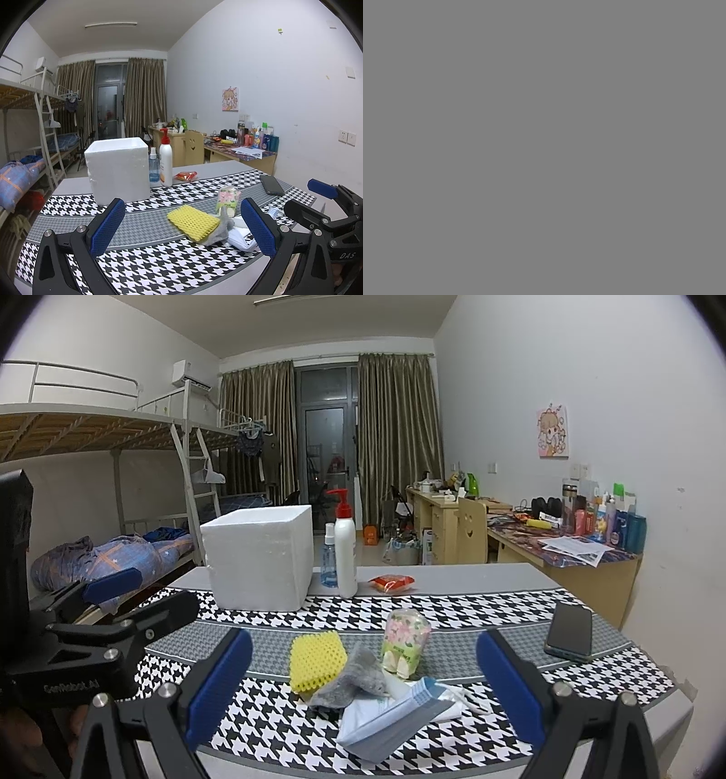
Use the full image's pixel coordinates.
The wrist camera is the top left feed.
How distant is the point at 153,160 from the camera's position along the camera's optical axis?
49.4 centimetres

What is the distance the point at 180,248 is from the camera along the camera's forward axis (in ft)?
0.753

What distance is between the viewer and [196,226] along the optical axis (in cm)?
25.4

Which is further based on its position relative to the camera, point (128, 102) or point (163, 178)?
point (128, 102)

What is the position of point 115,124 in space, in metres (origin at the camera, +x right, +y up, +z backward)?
(-1.860, 0.924, -3.521)

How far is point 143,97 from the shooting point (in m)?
3.487

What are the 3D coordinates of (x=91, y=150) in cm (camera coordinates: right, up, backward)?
(-23.3, 1.8, -30.4)

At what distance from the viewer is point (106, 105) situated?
3261mm

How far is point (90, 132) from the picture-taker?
3.083 meters

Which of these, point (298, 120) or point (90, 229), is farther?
point (298, 120)

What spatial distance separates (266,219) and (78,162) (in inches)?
143.53

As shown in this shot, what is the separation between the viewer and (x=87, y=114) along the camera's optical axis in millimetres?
2915

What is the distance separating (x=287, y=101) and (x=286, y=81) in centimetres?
18.7

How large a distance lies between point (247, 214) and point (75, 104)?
10.523ft

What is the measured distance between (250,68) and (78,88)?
3.877 m

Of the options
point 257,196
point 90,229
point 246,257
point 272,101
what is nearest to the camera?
point 90,229

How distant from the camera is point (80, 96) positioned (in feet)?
8.812
